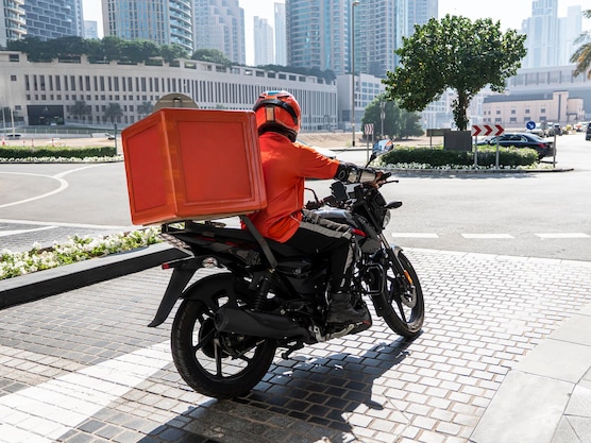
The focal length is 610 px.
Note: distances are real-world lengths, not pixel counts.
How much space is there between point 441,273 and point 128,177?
4.42 metres

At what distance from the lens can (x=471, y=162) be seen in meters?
24.2

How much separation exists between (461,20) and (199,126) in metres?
25.7

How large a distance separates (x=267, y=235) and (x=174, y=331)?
0.78 m

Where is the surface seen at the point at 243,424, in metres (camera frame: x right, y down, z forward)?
(-0.29, 1.15, 3.44)

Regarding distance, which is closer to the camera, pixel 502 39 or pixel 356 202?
pixel 356 202

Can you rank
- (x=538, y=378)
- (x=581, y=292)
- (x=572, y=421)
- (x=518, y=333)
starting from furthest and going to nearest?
(x=581, y=292) > (x=518, y=333) > (x=538, y=378) > (x=572, y=421)

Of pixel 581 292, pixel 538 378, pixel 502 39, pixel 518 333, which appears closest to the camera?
pixel 538 378

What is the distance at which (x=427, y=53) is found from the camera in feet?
83.4

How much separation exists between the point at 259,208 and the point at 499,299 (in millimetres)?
3410

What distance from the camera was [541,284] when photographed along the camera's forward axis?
6420 millimetres

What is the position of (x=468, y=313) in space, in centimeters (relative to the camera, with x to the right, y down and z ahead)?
(156, 84, 544)

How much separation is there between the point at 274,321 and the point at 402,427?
0.95 m

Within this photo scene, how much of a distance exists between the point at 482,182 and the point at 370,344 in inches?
602

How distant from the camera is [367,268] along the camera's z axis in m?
4.43

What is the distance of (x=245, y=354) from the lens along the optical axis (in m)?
3.81

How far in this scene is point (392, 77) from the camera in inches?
1057

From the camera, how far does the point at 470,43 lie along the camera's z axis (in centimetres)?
2537

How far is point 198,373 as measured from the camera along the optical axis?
11.7ft

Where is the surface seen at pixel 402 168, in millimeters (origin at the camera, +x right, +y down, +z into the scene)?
(4356, -2167, 24599)

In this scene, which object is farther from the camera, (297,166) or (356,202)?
(356,202)

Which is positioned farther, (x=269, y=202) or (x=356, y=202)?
(x=356, y=202)

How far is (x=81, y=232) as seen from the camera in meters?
10.2
